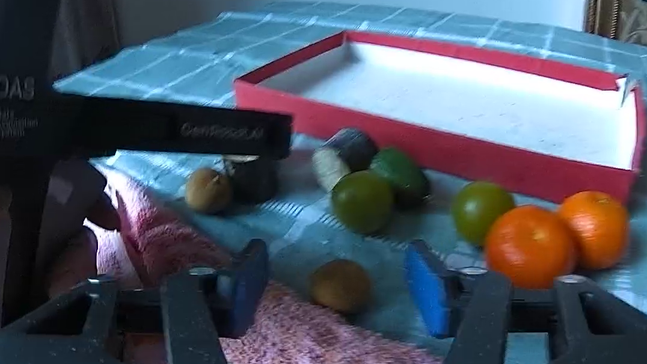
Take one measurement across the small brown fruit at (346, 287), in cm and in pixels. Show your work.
Real span ≈ 3.1 cm
Edge pixels: (311, 272), (373, 299)
Span in pixels = √((373 − 311)² + (299 − 272)²) = 68 px
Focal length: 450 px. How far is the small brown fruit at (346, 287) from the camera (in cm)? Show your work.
Depth = focal length × real span / span in pixels = 450 × 3.1 / 68 = 20.5 cm
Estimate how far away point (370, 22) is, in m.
0.679
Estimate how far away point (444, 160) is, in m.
0.285
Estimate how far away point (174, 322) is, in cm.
7.1
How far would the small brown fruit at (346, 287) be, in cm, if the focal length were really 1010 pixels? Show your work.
Depth = focal length × real span / span in pixels = 1010 × 3.1 / 68 = 46.0 cm
